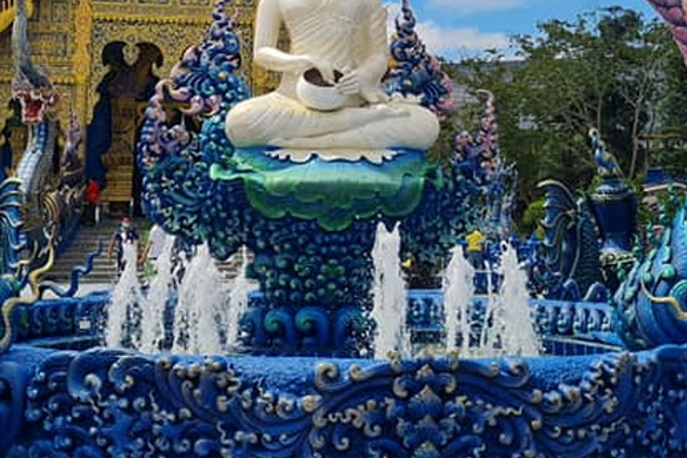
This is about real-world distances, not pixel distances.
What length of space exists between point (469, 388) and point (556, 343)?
267cm

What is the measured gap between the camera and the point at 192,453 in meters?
3.84

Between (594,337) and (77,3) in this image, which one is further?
(77,3)

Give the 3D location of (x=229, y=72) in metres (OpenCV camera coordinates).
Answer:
(-0.69, -0.95, 6.16)

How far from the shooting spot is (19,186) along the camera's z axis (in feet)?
25.4

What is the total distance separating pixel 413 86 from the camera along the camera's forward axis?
6.41 metres

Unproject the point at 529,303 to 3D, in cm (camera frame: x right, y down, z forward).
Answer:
(118, 46, 659)

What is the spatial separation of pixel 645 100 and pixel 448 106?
26.3 metres

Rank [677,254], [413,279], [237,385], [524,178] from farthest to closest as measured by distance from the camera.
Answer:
[524,178], [413,279], [677,254], [237,385]

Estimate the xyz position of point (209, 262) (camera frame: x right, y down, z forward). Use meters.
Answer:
(-0.80, 0.19, 6.20)

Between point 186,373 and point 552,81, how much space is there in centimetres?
2922

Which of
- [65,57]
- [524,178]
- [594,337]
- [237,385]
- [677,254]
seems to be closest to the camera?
[237,385]

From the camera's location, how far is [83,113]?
24.5 meters

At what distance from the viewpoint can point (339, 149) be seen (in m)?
5.78

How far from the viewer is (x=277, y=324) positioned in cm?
582

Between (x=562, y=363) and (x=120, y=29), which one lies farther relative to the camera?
(x=120, y=29)

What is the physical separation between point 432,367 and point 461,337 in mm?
3102

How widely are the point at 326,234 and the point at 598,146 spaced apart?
9.08 ft

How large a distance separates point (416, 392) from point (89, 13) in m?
22.4

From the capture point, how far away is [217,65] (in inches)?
241

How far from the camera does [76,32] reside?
2450cm

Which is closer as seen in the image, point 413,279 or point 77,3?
point 413,279

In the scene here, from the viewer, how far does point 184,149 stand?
598 centimetres
